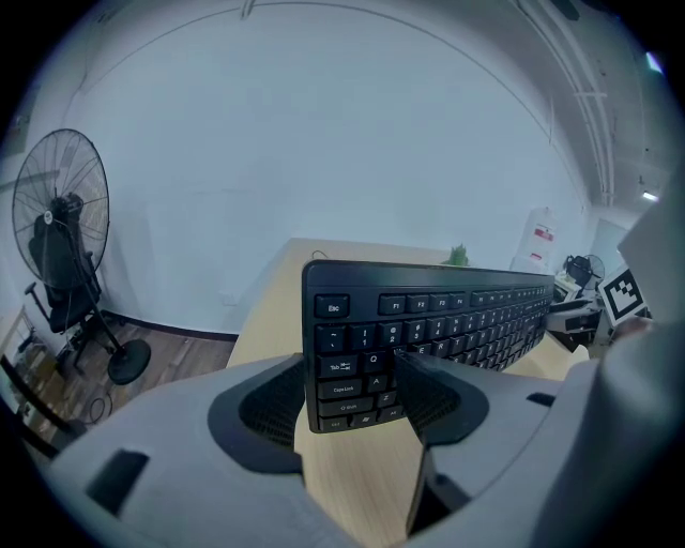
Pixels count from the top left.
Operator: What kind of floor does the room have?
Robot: The floor looks like brown wood planks.
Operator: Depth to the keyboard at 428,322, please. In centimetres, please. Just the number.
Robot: 10
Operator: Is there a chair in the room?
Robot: Yes, on the left.
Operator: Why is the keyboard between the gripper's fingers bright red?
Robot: It isn't red; it's black.
